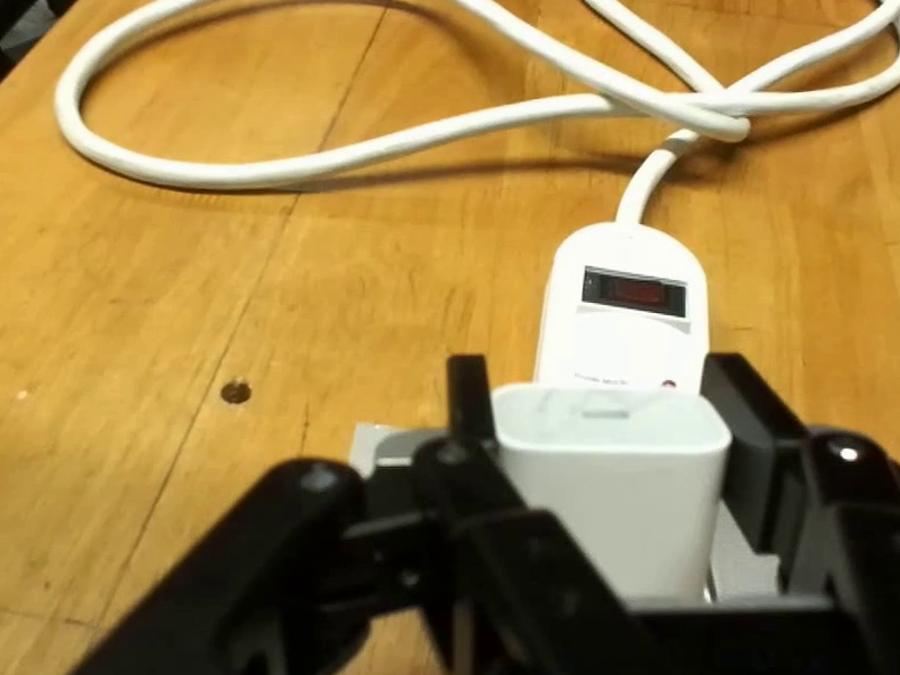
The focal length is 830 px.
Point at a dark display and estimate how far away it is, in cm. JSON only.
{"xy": [609, 288], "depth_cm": 26.1}
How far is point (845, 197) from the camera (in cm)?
35.0
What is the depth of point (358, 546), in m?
0.115
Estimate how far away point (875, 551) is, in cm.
9.5
